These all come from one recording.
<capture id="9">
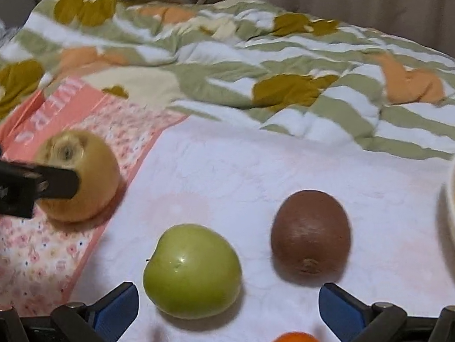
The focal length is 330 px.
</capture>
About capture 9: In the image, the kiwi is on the right.
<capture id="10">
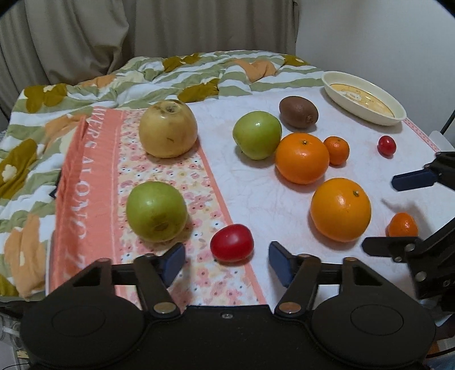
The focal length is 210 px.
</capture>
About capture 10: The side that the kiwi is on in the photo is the right.
